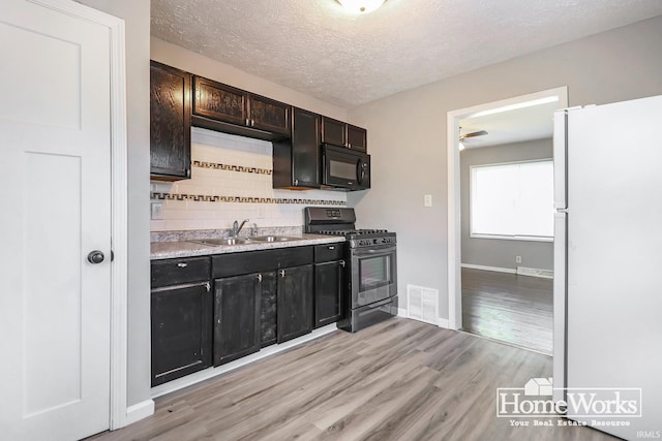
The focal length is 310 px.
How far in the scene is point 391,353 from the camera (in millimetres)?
2615

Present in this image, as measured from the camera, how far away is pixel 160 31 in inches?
94.3

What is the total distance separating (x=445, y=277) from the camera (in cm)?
325

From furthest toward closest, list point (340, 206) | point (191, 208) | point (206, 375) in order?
1. point (340, 206)
2. point (191, 208)
3. point (206, 375)

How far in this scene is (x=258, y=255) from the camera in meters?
2.41

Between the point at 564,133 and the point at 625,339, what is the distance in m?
1.15

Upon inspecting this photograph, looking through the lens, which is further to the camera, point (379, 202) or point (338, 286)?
point (379, 202)

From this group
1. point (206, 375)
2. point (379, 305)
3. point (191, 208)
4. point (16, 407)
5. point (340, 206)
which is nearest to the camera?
point (16, 407)

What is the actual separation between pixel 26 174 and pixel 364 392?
2.21 meters

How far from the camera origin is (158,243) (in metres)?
2.40

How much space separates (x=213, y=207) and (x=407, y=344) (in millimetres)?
2162

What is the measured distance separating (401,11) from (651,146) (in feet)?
5.40

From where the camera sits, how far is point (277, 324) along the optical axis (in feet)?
8.36

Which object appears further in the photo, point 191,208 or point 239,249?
point 191,208

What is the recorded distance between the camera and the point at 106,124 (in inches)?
65.4

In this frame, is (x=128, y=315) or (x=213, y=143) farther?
(x=213, y=143)

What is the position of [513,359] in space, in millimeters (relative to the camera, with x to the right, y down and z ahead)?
(1479, 1132, 2514)

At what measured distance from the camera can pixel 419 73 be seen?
314 centimetres

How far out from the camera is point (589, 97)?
2.42 m

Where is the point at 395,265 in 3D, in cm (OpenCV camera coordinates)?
(75, 53, 362)

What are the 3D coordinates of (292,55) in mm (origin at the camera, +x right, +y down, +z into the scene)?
(-345, -1470, 2756)

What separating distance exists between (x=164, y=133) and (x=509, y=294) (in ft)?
15.4

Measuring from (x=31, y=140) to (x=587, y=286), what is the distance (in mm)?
2939
